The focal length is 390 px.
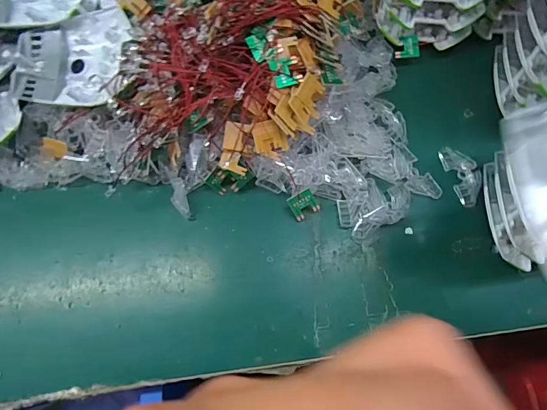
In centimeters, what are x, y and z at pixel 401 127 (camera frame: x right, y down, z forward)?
(13.5, -8.1, 39.5)

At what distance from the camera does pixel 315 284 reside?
14.03 inches

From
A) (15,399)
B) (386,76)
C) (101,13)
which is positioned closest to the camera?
(15,399)

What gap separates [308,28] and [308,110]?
73 mm

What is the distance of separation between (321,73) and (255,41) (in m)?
0.065

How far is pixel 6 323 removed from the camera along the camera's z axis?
34.7cm

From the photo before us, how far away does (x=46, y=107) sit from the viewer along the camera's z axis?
14.83 inches

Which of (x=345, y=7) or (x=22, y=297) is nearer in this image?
(x=22, y=297)

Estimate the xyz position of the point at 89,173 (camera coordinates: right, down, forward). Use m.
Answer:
(-0.170, -0.029, 0.374)

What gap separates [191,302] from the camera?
0.354 m

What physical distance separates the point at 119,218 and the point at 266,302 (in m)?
0.159

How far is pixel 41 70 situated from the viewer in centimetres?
37.6

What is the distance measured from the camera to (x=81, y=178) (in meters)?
0.383

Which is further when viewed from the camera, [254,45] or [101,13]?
[101,13]

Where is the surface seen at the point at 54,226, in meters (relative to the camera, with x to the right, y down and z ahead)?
(-0.201, 0.020, 0.374)

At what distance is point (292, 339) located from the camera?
1.132 feet

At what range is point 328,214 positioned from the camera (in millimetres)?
376

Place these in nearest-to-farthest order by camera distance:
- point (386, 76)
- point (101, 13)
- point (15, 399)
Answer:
1. point (15, 399)
2. point (101, 13)
3. point (386, 76)

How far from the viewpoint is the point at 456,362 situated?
0.214ft

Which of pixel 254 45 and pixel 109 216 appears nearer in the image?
pixel 254 45

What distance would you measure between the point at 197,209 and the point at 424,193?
224mm

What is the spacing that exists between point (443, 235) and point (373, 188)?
86mm

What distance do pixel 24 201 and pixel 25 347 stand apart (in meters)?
0.131
